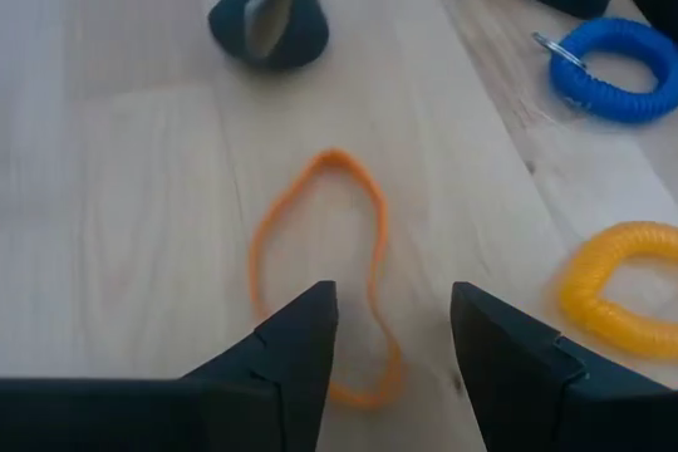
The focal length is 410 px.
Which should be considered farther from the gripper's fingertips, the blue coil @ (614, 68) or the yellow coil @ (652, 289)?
the blue coil
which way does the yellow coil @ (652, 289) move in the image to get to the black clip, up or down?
up
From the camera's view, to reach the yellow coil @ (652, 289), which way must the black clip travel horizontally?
right
